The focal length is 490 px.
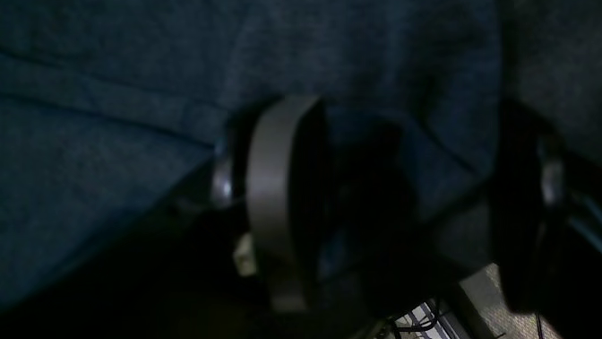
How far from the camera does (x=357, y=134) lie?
0.114 m

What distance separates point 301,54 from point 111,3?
0.058 meters

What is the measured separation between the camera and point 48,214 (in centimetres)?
16.7

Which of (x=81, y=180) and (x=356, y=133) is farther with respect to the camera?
(x=81, y=180)

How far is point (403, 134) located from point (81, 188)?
99 mm

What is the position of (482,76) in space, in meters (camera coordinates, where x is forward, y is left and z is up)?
(0.098, -0.038, 0.020)

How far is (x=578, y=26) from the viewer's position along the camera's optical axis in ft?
0.305

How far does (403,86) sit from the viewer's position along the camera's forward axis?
108 mm

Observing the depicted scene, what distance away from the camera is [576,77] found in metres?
0.092

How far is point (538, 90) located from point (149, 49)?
0.100m

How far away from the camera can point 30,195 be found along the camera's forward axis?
6.64 inches

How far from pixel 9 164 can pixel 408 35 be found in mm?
132

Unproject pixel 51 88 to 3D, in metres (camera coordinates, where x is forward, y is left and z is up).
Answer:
(0.157, 0.069, 0.023)

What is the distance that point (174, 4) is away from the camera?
133mm

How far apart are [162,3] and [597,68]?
0.106 metres

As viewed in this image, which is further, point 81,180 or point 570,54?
point 81,180

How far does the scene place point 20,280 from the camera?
0.178 m

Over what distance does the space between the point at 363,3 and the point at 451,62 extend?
2.3 centimetres

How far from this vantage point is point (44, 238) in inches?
6.68

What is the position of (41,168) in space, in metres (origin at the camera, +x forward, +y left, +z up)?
(0.164, 0.075, 0.000)
